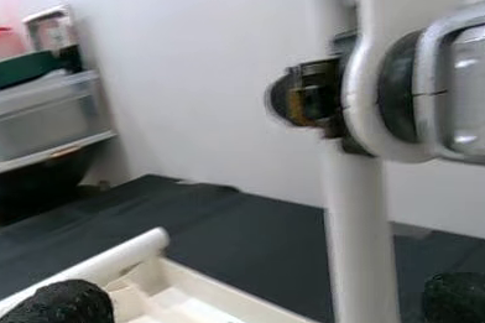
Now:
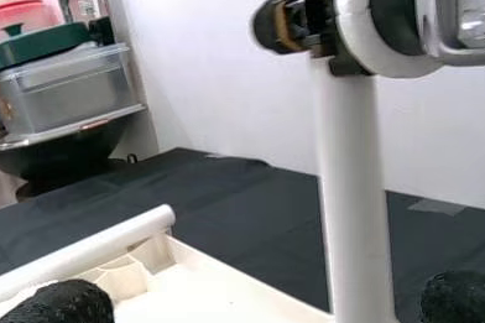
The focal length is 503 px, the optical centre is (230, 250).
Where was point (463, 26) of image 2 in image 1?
moved
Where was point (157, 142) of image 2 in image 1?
[128, 169]
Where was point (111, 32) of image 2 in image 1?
[80, 60]
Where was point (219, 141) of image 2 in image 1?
[190, 168]
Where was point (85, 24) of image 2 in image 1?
[54, 52]
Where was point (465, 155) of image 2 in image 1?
[430, 182]
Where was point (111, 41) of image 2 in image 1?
[81, 69]
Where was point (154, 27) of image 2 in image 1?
[123, 57]
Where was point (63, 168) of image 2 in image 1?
[34, 196]
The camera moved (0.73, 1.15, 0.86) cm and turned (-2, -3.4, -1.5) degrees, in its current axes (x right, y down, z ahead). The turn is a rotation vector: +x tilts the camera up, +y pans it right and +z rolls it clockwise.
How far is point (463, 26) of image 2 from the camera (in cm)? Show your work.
Same point in image 1: it moved, so can't triangulate
Estimated depth ≈ 17.1 cm
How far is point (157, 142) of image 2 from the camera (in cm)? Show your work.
Same point in image 1: (128, 169)
Lens distortion: small
Without the rotation = (128, 169) rotated by (2, 3.4, 1.5) degrees = (161, 150)
Shift in y = 150 − 142 = 8 px, too small to triangulate
Estimated depth ≈ 102.0 cm
